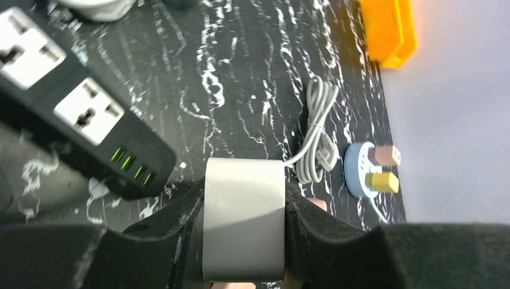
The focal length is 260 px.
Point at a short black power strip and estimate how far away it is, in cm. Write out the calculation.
Pixel: (77, 114)
Opposite edges: (45, 138), (97, 77)
Size in pixels = sqrt((97 - 45)^2 + (138 - 77)^2) = 80 px
True size: about 5.3 cm
Depth = focal length * true size / size in pixels = 260 * 5.3 / 80 = 17.2 cm
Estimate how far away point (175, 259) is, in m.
0.07
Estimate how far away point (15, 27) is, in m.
0.15
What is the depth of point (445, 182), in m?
0.66
